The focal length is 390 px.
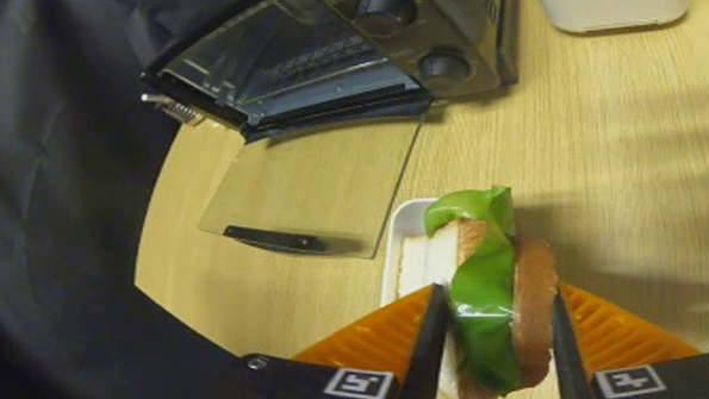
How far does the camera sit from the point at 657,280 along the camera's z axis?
6.38 inches

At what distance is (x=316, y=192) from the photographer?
0.394 metres

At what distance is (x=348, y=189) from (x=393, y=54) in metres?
0.152

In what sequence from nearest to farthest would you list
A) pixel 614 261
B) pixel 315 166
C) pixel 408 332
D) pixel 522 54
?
pixel 408 332, pixel 614 261, pixel 522 54, pixel 315 166

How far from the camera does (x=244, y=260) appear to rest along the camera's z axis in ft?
1.429

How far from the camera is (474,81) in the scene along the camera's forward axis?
0.867ft

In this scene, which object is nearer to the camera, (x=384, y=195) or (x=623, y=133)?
(x=623, y=133)

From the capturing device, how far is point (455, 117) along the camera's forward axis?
1.025 feet

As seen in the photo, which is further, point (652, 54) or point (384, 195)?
point (384, 195)

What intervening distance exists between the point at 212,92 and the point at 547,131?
1.265ft

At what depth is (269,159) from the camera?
19.25 inches

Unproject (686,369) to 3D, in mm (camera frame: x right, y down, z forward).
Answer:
(66, 48, 55)

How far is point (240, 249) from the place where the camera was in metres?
0.452

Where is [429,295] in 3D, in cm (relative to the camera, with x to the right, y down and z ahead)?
(2.4, 3.9, 13.2)

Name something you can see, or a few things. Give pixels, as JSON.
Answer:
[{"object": "toaster oven", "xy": [343, 35]}, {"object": "small white tray", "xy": [408, 249]}]

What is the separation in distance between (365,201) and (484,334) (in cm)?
23.2

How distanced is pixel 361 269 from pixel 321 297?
0.053 meters

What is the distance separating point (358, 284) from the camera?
1.012 ft
